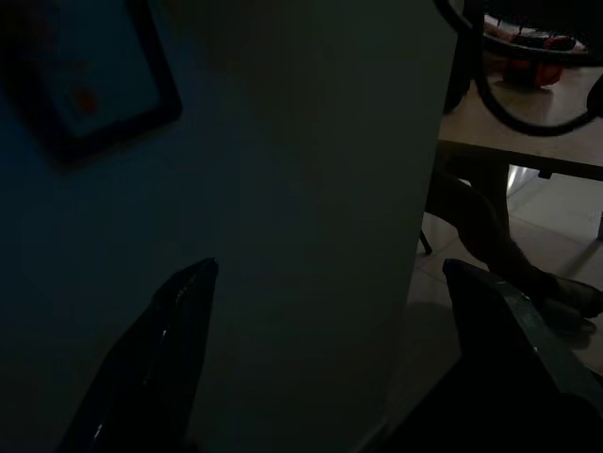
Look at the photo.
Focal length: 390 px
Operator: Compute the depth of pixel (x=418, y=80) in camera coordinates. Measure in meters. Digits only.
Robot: 0.423
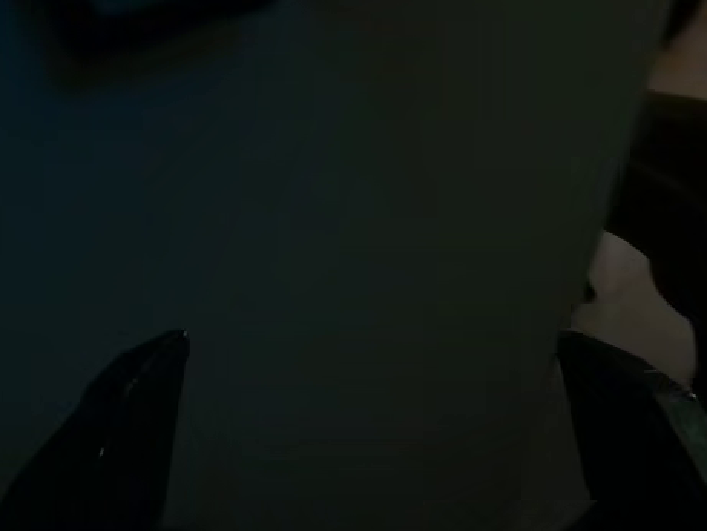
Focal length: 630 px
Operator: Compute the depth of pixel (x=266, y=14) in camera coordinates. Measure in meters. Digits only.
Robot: 0.264
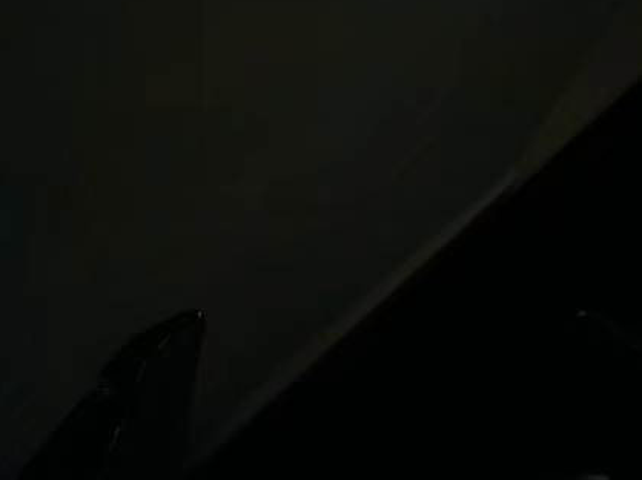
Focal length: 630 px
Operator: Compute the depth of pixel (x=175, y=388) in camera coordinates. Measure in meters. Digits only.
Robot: 0.098
